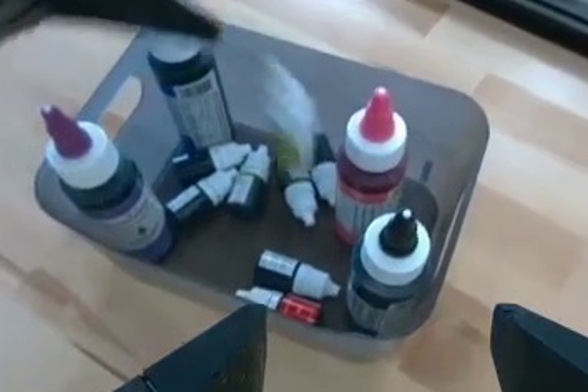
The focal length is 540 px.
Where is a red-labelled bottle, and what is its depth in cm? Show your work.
Location: (371, 163)
Endpoints: (337, 164), (405, 167)
Span in pixels = sqrt((405 - 337)**2 + (167 - 164)**2) = 68 px
Real span ~ 3.2 cm
Distance = focal length * real span / span in pixels = 540 * 3.2 / 68 = 25.4 cm
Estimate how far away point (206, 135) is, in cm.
33.2
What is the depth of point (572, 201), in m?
0.348
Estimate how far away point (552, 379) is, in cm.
8.4
